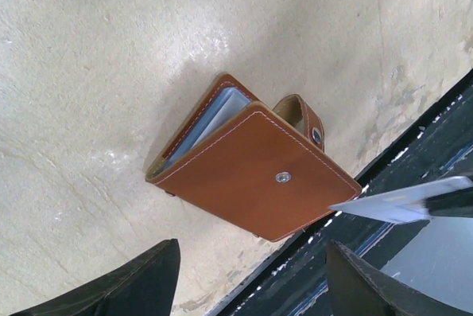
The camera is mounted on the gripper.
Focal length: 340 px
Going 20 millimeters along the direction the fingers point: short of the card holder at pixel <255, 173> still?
Yes
